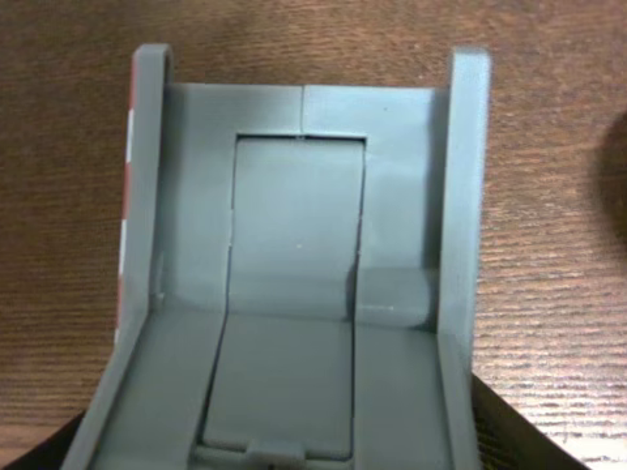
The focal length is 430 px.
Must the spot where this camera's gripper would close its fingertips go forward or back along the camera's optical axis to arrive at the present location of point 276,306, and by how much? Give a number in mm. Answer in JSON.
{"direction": "back", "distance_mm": 32}

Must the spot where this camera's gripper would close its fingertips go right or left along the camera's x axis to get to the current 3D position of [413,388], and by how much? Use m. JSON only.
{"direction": "right", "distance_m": 0.020}

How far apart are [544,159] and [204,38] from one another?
0.102m

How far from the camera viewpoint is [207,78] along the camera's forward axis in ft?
0.401

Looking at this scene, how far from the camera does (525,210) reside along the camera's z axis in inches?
4.68

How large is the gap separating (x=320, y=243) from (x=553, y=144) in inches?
3.50

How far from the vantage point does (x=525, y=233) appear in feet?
0.389

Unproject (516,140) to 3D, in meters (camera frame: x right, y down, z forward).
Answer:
(0.055, -0.026, 0.119)

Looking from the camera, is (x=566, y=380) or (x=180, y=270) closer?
(x=180, y=270)

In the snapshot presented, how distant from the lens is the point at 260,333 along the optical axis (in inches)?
2.41

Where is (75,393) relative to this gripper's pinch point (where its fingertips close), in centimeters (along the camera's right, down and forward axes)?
(-6.5, 1.4, 2.8)

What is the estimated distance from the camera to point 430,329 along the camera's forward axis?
0.062 m

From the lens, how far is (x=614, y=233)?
4.64 inches

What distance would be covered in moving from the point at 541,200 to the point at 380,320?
8.0 centimetres

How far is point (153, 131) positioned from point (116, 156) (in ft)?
0.241

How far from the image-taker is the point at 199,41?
0.402 ft

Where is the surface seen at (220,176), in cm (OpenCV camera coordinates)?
(-1.4, -0.9, 6.2)

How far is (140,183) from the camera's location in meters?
0.060

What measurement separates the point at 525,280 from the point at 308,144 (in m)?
0.085

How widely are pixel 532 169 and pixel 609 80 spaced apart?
0.102 feet

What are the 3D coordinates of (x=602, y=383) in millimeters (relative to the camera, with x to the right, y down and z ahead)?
(77, 40, 118)

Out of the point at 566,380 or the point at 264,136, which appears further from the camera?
the point at 566,380

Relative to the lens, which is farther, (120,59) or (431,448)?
(120,59)

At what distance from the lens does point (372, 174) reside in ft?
0.202

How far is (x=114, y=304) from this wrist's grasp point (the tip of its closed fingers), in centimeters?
6.1
